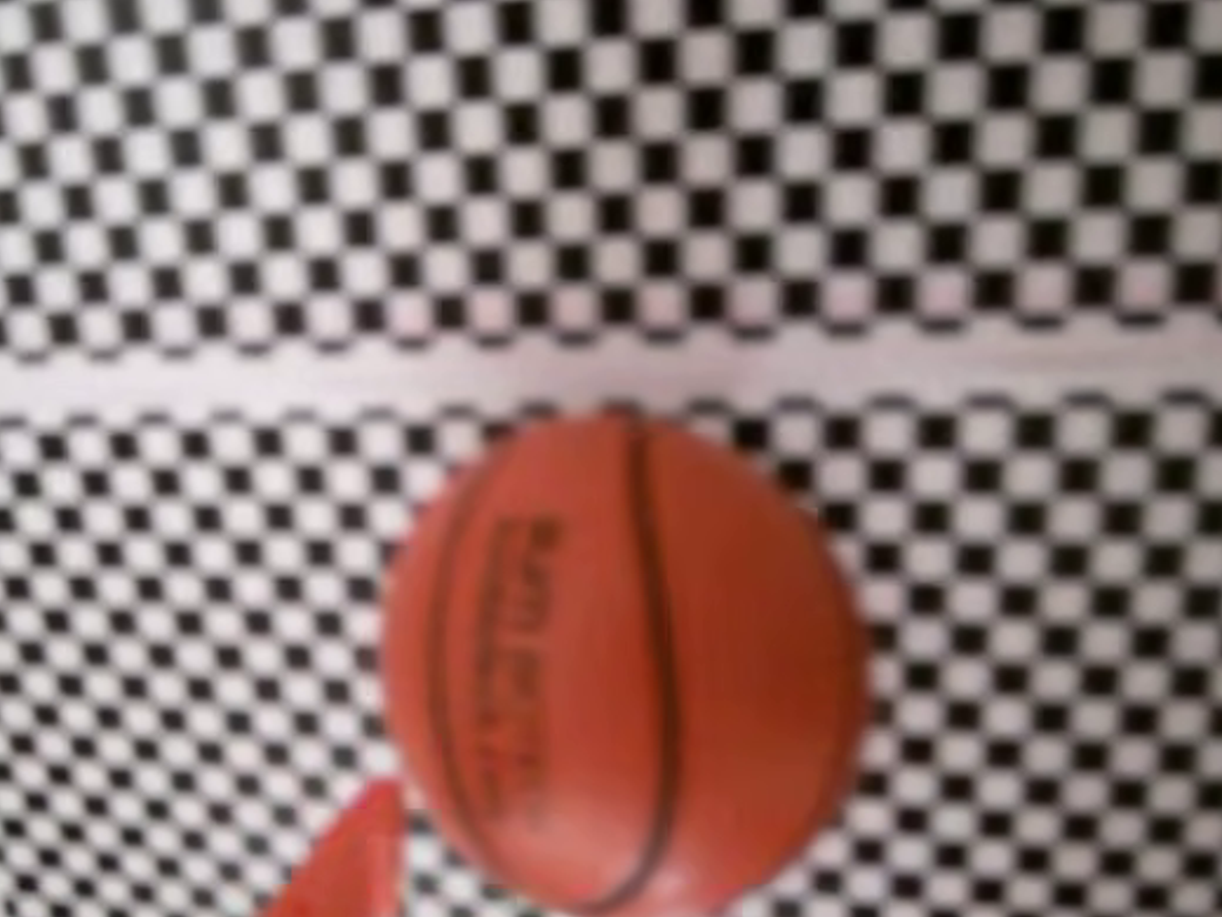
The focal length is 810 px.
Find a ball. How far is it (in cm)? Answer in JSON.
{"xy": [626, 666], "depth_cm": 7.7}
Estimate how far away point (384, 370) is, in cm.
12.9
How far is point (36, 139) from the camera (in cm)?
12.8
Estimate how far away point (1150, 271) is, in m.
0.113
